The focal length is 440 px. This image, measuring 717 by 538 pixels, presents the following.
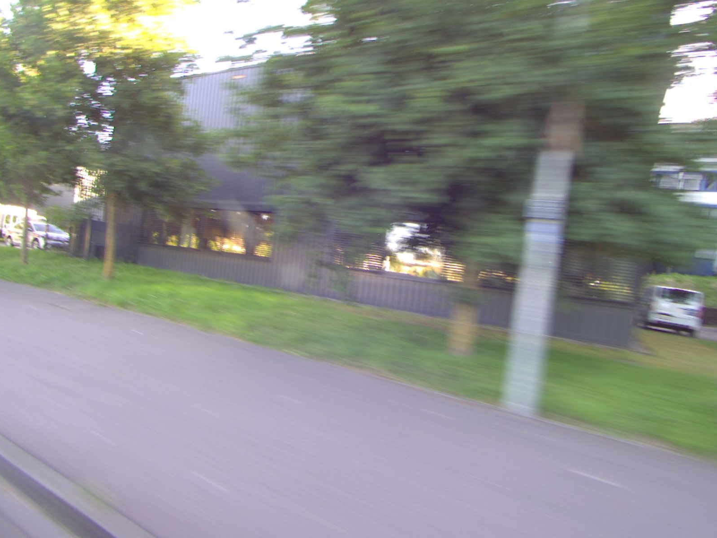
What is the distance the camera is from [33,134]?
10.3 metres

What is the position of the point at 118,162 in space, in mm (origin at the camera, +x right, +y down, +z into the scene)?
(-5427, -2309, 9886)

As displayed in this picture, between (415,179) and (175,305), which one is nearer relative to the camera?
(415,179)

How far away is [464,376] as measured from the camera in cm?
620

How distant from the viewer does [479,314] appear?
1202 cm

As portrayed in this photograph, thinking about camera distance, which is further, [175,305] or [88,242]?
[88,242]

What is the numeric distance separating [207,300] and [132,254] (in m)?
11.7

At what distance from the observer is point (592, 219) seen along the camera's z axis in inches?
219

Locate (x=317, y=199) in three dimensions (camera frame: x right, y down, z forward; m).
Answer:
(-0.56, -0.91, 6.03)

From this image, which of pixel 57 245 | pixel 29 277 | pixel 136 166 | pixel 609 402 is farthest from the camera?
pixel 57 245

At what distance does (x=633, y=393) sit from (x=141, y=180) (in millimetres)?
10311

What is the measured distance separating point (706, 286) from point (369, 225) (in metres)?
39.6

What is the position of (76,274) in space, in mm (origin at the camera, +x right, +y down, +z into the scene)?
(-8878, 167, 13623)

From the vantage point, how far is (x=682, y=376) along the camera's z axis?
7.51m

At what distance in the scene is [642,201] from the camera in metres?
5.56

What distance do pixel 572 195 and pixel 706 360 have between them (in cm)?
776

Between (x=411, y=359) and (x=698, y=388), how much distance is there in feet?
13.1

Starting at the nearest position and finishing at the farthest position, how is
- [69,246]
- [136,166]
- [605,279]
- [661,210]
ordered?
[661,210] → [136,166] → [605,279] → [69,246]

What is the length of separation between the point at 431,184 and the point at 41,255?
18839 millimetres

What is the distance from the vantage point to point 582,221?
18.2ft

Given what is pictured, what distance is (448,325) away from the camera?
11.2 metres

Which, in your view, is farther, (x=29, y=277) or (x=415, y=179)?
(x=29, y=277)

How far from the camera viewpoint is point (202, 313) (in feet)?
28.2
